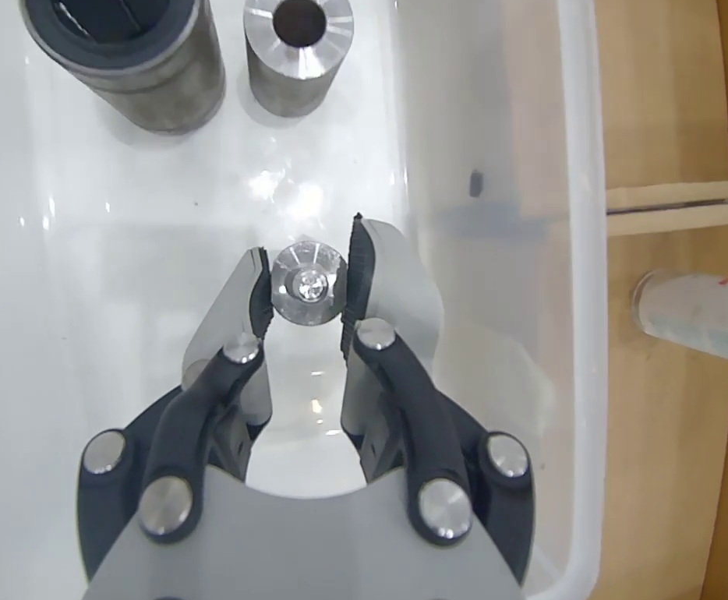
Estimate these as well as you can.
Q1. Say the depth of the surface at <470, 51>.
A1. 12.7 centimetres

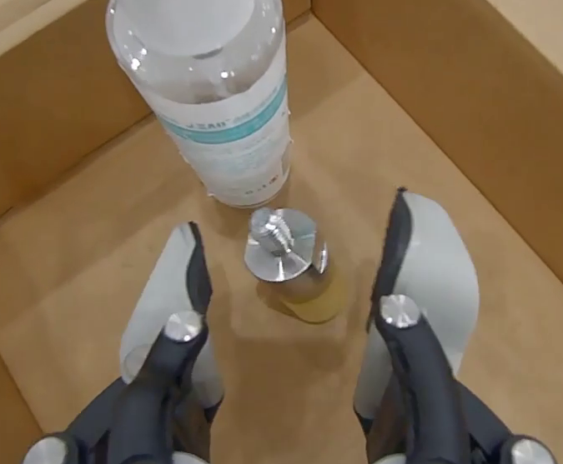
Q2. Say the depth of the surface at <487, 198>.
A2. 17.2 centimetres

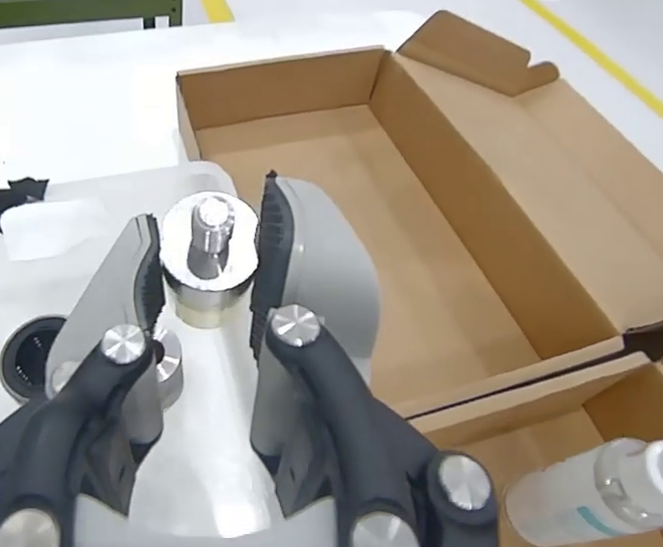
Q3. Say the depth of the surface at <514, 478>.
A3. 34.0 centimetres

